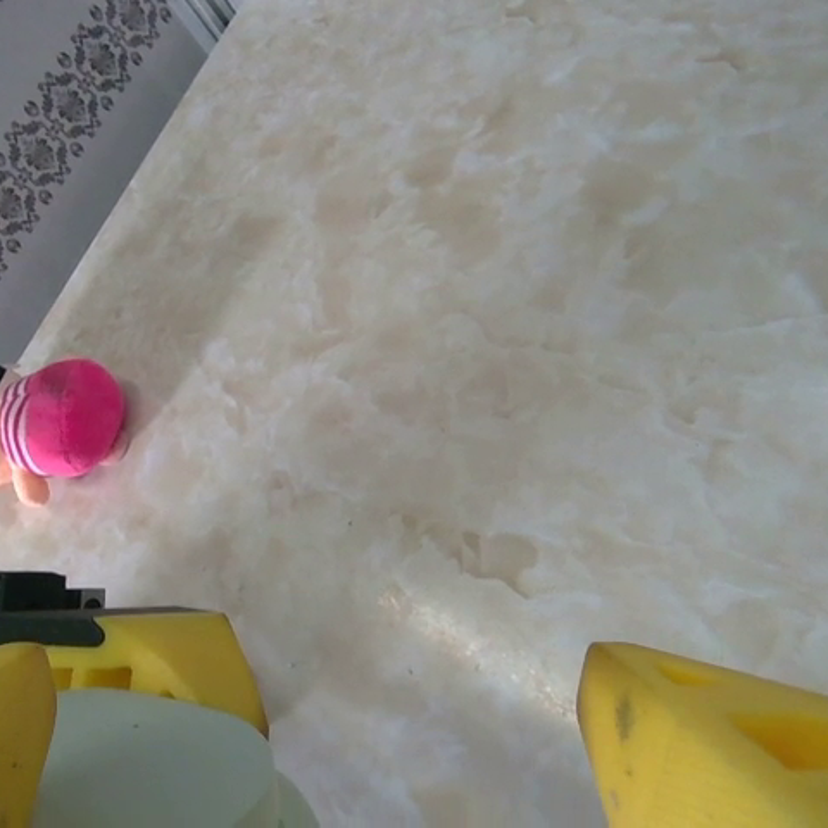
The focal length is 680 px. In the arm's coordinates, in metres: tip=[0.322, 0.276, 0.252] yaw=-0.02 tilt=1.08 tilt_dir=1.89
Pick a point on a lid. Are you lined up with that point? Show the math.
Lid: pixel (149, 768)
Going straight down, the gripper lands at: (630, 766)
Error right in the picture ~ -0.027 m
Error up in the picture ~ -0.011 m
Picture right, in the arm's axes = (cos(yaw), sin(yaw)) = (cos(-0.02), sin(-0.02)) = (1.000, -0.020)
Picture up, in the arm's axes = (-sin(yaw), cos(yaw)) = (0.020, 1.000)
Move = error right * picture right + error up * picture up = -0.027 * (1.000, -0.020) + (-0.011) * (0.020, 1.000) = (-0.027, -0.010) m
New position = tip + move = (0.322, 0.276) + (-0.027, -0.010) = (0.295, 0.266) m
Distance to move = sqrt((-0.027)**2 + (-0.010)**2) = 0.029 m
Lined up (within 0.02 m)? 0.029 >= 0.02, so no
